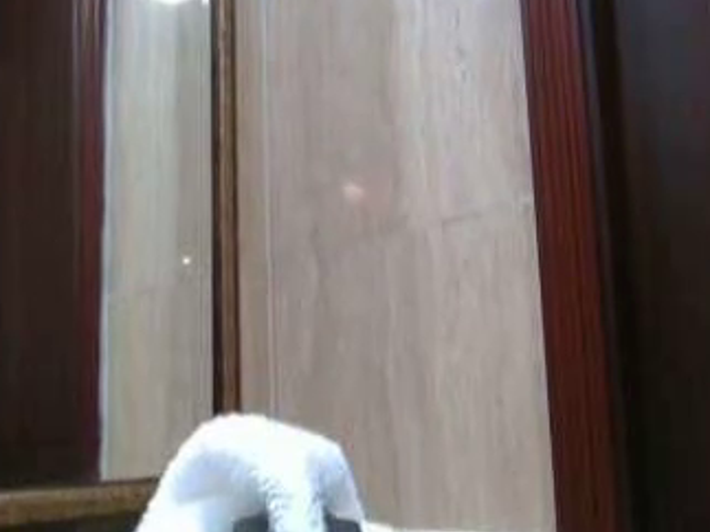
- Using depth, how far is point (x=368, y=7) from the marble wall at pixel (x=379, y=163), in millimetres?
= 173
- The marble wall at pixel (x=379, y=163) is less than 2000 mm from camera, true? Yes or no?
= Yes
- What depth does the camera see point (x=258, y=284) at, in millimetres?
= 1010
